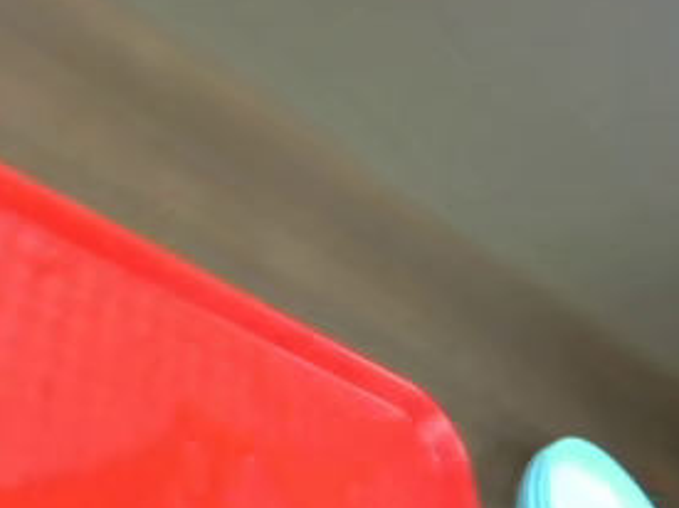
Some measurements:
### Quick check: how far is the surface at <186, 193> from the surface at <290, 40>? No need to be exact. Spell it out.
seventeen centimetres

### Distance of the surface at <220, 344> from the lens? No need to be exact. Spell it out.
forty-four centimetres

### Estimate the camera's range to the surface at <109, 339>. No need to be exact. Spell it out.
thirty-nine centimetres

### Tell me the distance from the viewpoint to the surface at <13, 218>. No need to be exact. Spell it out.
thirty-nine centimetres

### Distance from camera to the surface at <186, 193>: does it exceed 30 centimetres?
yes

